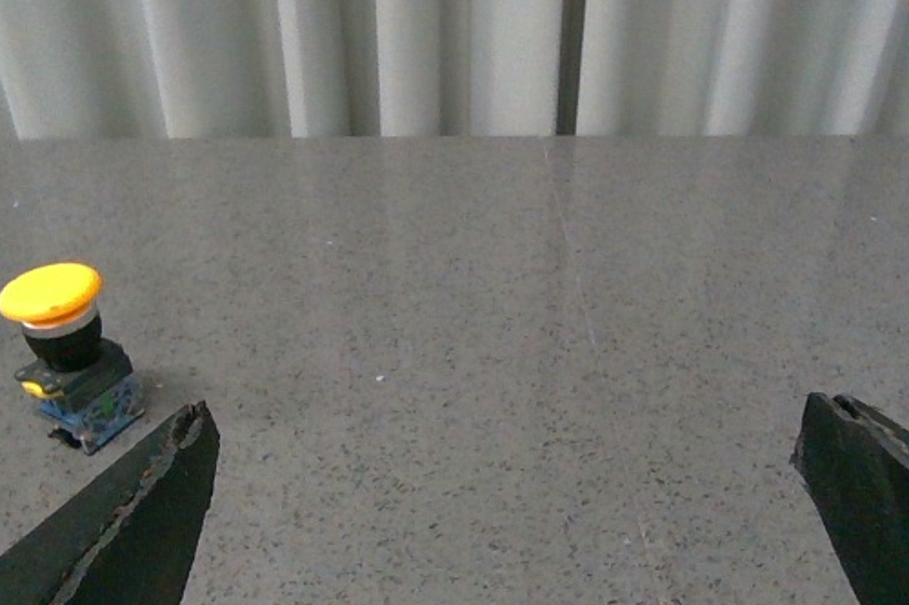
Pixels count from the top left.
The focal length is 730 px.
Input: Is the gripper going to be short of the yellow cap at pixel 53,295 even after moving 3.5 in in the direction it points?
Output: Yes.
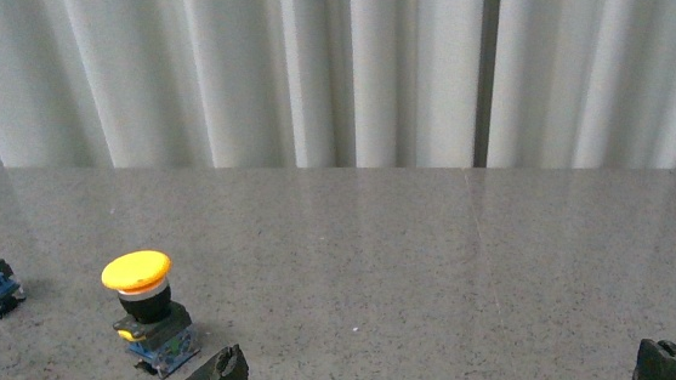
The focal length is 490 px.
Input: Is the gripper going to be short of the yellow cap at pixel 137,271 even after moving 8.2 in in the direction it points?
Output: No.
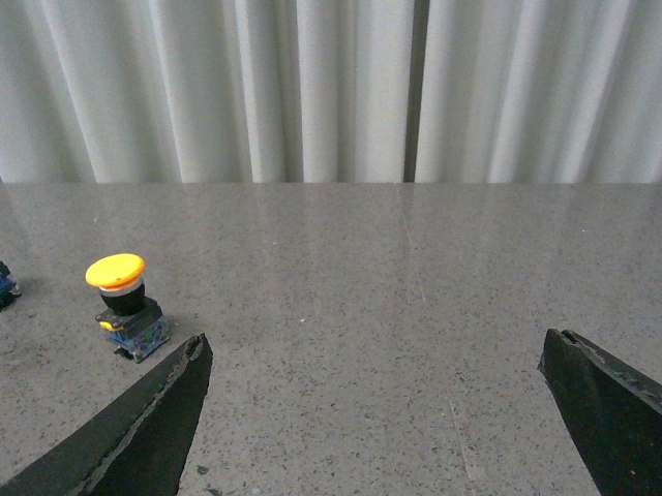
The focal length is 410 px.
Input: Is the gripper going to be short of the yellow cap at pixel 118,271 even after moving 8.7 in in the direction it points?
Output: No.
